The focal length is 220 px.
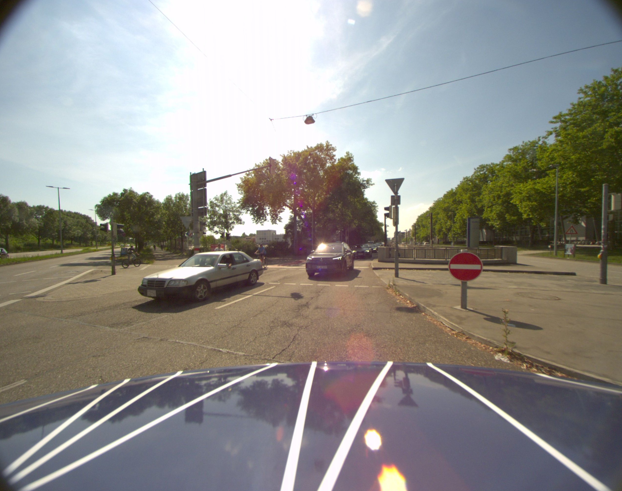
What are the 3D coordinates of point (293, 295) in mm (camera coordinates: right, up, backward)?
(-606, -1696, -7564)

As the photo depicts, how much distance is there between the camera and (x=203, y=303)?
6.43 m

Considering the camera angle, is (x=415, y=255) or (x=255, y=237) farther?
(x=255, y=237)

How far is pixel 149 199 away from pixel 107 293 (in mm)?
23229

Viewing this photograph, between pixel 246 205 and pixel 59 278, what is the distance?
20020 mm

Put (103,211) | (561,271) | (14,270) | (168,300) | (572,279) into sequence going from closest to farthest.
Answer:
(168,300) < (572,279) < (561,271) < (14,270) < (103,211)

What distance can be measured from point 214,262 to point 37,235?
8763 centimetres

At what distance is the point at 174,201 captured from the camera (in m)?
33.9

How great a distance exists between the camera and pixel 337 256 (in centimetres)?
1094

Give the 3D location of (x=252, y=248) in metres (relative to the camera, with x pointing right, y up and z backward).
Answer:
(-7.75, -0.37, -29.64)

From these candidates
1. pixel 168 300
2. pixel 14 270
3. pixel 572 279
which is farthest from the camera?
pixel 14 270

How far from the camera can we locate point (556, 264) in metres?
15.4

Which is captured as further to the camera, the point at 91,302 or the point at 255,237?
the point at 255,237

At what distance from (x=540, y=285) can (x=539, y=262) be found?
513 inches

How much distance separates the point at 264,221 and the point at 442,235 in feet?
225

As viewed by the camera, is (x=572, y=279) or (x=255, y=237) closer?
(x=572, y=279)

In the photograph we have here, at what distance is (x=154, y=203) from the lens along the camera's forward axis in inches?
1113

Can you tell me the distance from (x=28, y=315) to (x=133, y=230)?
28.6m

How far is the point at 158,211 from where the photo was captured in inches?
1107

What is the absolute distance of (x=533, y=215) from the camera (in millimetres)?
28299

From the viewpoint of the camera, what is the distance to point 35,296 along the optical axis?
834 cm

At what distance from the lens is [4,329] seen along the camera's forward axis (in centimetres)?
491

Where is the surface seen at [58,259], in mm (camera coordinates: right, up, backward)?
(-30620, -1754, -27570)
